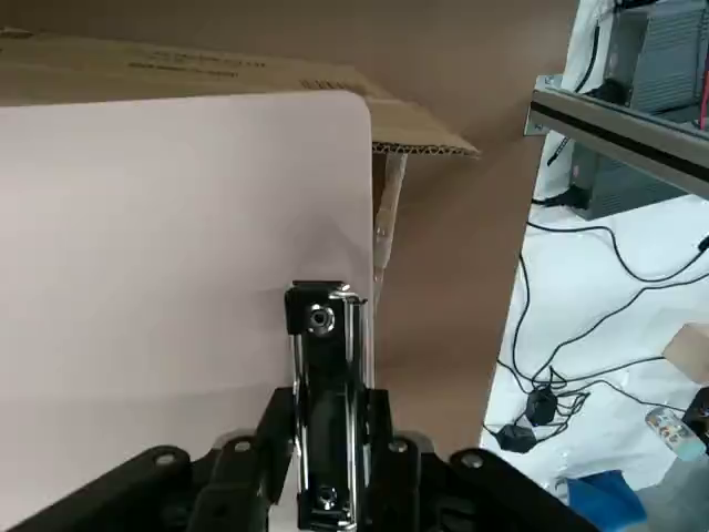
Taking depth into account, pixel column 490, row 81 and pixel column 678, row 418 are 107 cm apart.
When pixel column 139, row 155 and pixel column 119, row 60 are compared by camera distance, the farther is pixel column 119, row 60.
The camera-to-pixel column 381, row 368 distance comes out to 76 cm.
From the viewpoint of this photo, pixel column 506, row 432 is 96 cm away.
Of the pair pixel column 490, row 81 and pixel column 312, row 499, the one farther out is pixel column 490, row 81.
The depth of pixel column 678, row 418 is 110 cm.
